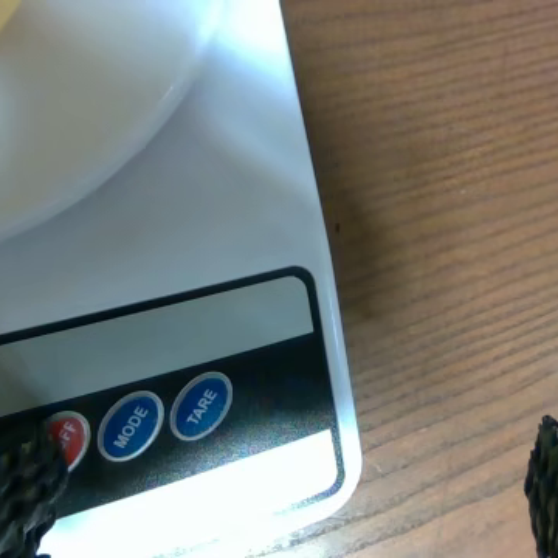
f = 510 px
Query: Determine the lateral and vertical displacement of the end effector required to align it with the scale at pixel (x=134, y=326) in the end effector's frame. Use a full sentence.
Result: The in-plane displacement between the gripper axis and the scale amounts to 1.2 in left and 0.9 in up.
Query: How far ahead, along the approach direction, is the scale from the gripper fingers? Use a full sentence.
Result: Ignoring sideways offset, the scale is ahead of the fingertips along the tool axis by 0.5 in.
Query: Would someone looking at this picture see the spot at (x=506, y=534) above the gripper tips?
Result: No.
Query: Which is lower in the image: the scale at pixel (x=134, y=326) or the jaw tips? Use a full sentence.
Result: In the image, the jaw tips appear lower than the scale at pixel (x=134, y=326).
